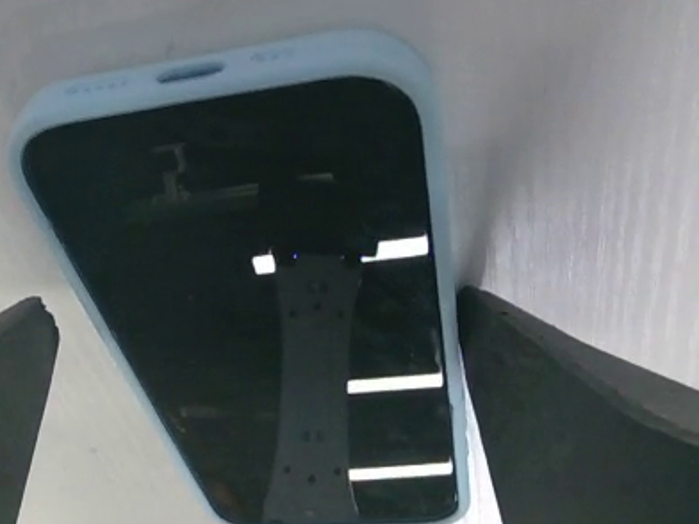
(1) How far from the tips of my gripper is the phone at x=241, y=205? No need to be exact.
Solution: About 3 centimetres.
